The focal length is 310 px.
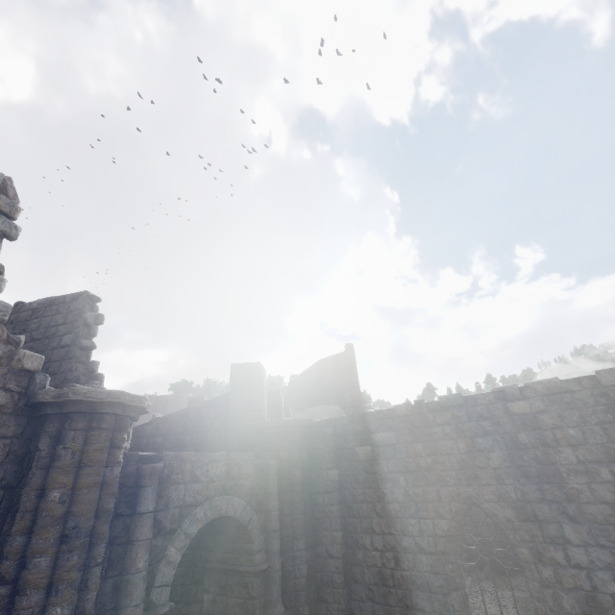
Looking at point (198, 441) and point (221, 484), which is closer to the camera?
point (221, 484)

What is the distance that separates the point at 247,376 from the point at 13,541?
831cm

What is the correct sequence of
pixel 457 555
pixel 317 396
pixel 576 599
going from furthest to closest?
1. pixel 317 396
2. pixel 457 555
3. pixel 576 599

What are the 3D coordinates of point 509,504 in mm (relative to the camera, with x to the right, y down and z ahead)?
(5273, 5148, 8016)

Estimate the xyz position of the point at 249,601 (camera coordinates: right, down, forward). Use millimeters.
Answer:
(-1620, 8182, 8570)

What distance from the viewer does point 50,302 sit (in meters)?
10.4

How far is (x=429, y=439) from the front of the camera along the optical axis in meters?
9.69

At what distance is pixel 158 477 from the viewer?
719 cm

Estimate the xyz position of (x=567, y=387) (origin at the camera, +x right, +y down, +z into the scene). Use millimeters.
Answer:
(6875, 2122, 8133)

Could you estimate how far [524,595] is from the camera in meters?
12.2

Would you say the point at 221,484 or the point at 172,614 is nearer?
the point at 221,484

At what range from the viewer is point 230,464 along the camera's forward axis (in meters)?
9.22

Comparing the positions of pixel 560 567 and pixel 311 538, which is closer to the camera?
pixel 560 567

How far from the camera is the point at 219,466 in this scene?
29.1 feet

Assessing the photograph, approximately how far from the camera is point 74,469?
580 centimetres

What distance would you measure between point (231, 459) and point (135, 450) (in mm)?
5659

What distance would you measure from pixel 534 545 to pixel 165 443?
12284 millimetres

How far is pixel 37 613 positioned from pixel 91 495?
5.28 ft

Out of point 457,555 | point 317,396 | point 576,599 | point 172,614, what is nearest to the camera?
point 576,599

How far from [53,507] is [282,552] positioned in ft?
23.5

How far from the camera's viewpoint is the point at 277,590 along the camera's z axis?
894 centimetres

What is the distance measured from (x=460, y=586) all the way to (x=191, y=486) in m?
7.57

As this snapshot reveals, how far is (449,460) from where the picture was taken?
9188mm
